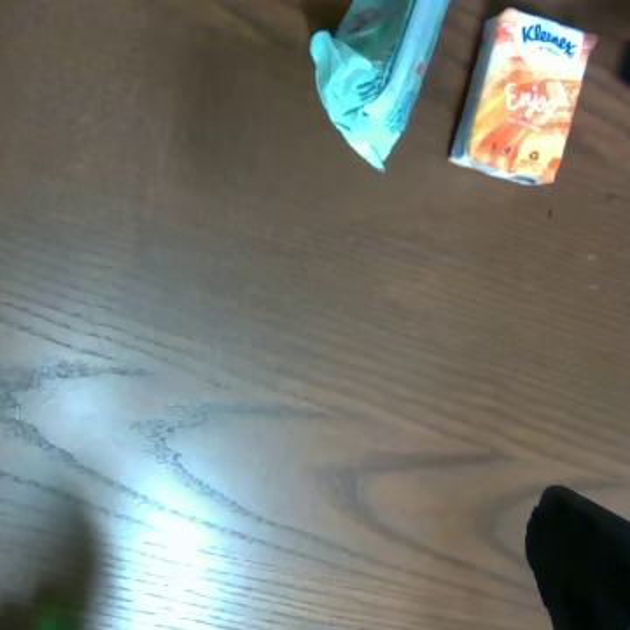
Input: Which way and how far, horizontally and vertically, to line the fingers up with the pale green packet? Reply in plain English.
Output: Needs 55 mm right and 65 mm up to point at the pale green packet.
Input: What forward distance along the gripper's pointing direction separates the fingertips from the pale green packet? Reply in plain English.
Output: Around 221 mm forward.
